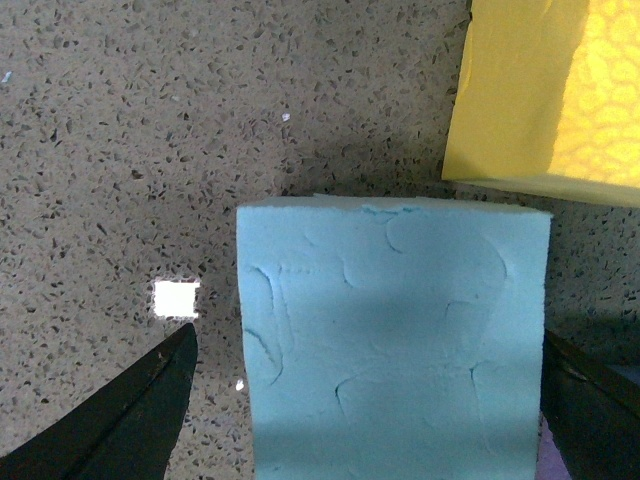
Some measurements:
the depth at the yellow cube at x=545, y=90?
approximately 0.073m
From this vantage point, how far off is the point at x=45, y=283?
approximately 0.130m
the depth at the point at x=598, y=438?
approximately 0.073m
What is the distance between the yellow cube at x=545, y=90 and the point at x=360, y=215, measured point to point?
approximately 0.041m
How far is the point at x=190, y=173 from me, looking through this camera?
approximately 0.126m
